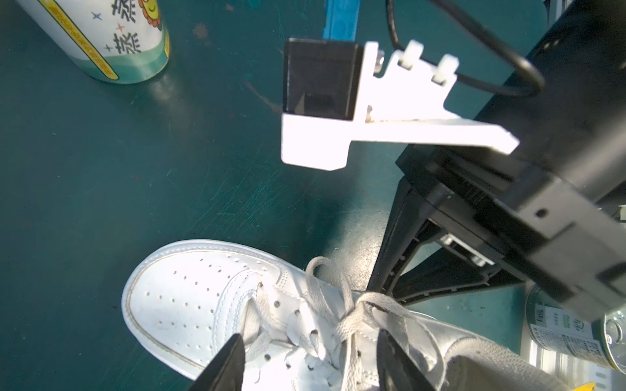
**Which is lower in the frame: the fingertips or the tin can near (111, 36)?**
The fingertips

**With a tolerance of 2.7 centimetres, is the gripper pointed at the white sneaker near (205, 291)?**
Nope

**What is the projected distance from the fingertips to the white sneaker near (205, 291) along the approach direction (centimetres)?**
About 3.9 centimetres

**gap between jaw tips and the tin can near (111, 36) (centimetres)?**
About 21.7 centimetres

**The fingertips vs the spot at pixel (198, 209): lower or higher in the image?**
Lower

